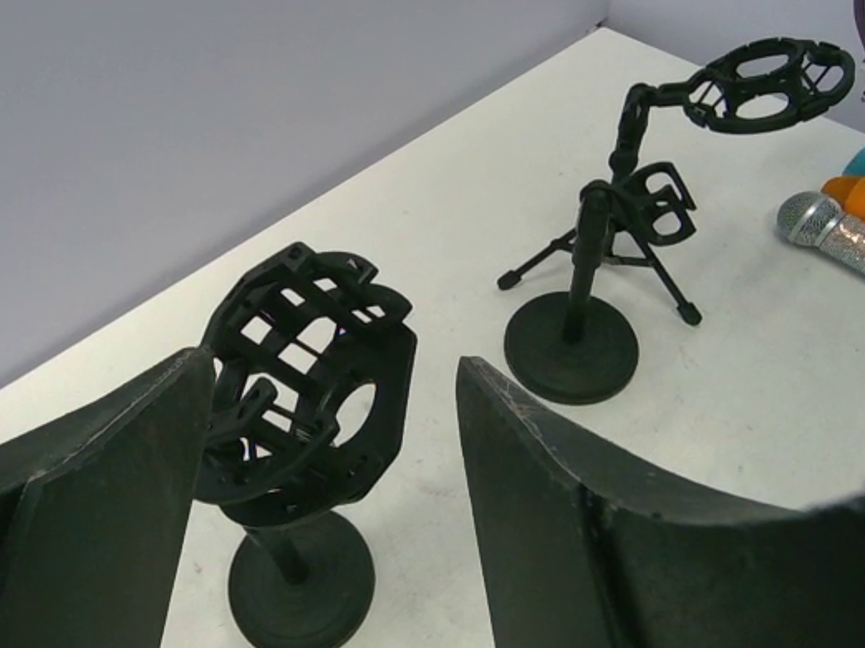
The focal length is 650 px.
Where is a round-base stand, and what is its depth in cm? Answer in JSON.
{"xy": [304, 595], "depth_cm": 46.9}
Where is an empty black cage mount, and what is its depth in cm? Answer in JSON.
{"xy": [305, 385], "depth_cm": 28.0}
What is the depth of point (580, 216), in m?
0.465
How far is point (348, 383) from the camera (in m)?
0.273
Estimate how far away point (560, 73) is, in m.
0.855
